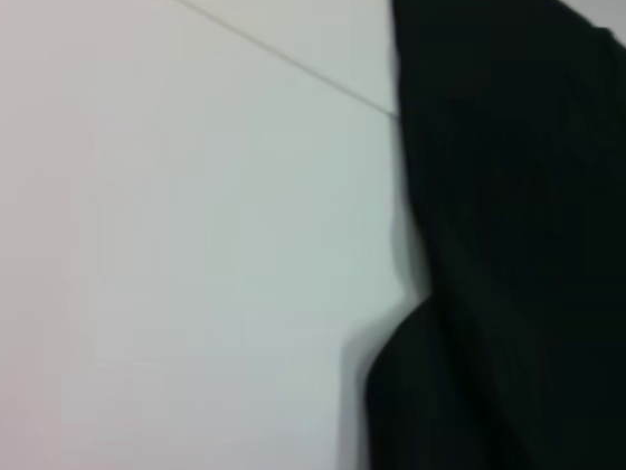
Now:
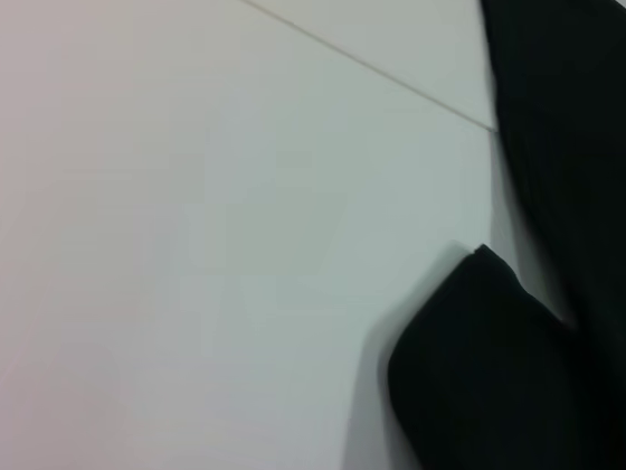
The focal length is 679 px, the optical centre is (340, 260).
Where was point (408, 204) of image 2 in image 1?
[294, 196]
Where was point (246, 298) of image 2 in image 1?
[89, 310]
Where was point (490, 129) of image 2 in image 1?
[391, 114]
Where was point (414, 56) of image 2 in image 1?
[311, 32]
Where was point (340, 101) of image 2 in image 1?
[222, 80]
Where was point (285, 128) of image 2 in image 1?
[153, 111]
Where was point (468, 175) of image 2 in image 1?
[364, 163]
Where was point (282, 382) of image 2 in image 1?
[126, 407]
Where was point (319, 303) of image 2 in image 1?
[179, 313]
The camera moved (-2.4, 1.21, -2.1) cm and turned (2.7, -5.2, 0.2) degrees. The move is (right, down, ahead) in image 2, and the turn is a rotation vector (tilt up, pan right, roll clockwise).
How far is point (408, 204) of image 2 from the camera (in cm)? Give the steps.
In image 1: (294, 196)
Lens distortion: small
With the camera's turn undone = (294, 196) rotated by (-2.7, 5.2, -0.2) degrees = (356, 228)
Disparity in x = 356 - 408 = -52 px
Pixels from centre = 356 - 340 = 16 px
Depth = (focal length * move right - pixels from centre * move ahead) / disparity = (679 * (-2.4) - 16 * (-2.1)) / (-52) = (-1629.6 - (-33.6)) / (-52) = -1596 / (-52) = 30.7 cm
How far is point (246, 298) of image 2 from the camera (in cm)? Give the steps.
In image 1: (89, 310)
Lens distortion: small
With the camera's turn undone = (89, 310) rotated by (-2.7, 5.2, -0.2) degrees = (156, 341)
Disparity in x = 156 - 246 = -90 px
Pixels from centre = 156 - 340 = -184 px
Depth = (focal length * move right - pixels from centre * move ahead) / disparity = (679 * (-2.4) - (-184) * (-2.1)) / (-90) = (-1629.6 - 386.4) / (-90) = -2016 / (-90) = 22.4 cm
